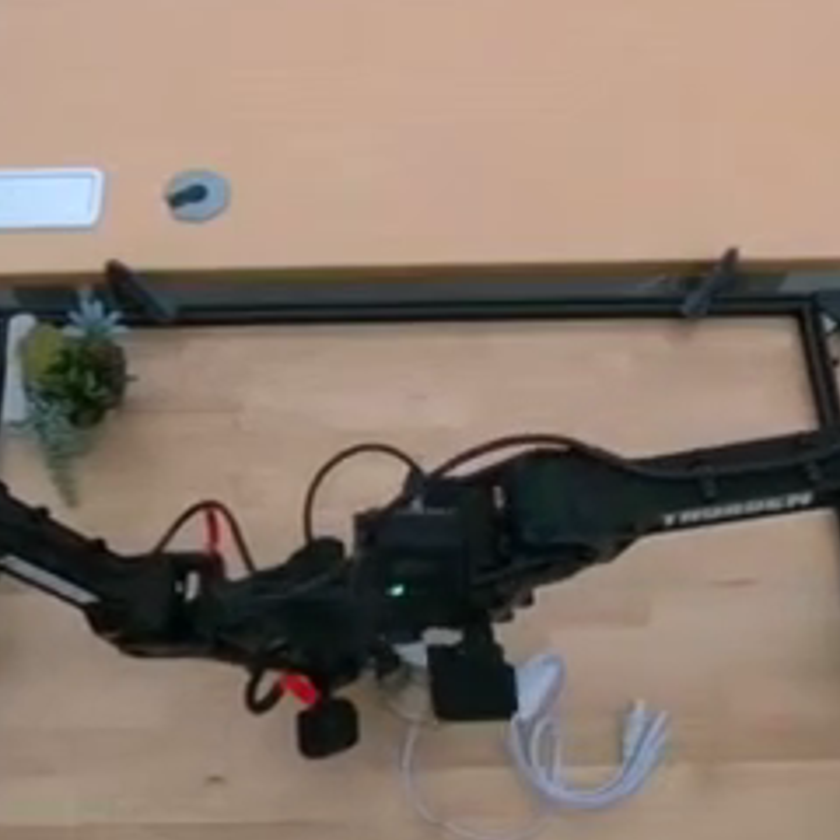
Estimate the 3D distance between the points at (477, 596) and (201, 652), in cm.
22.7
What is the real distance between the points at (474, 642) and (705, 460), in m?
0.24
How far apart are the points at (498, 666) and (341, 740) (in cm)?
17.2
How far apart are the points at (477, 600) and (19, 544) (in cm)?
31.1
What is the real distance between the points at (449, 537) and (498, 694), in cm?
15.8
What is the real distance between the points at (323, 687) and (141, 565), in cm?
20.3
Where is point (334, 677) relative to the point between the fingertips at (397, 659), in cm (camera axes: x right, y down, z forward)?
-5.3, 0.1, -7.9
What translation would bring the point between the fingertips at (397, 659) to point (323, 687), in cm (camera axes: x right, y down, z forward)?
-6.2, 1.1, -7.4
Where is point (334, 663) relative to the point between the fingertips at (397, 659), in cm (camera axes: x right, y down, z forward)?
-5.3, -1.2, -9.0
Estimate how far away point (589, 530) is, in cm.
66.3
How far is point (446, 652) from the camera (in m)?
0.84
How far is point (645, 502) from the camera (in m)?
0.67
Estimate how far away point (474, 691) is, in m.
0.80
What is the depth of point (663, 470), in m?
0.68
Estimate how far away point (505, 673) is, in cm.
81.4
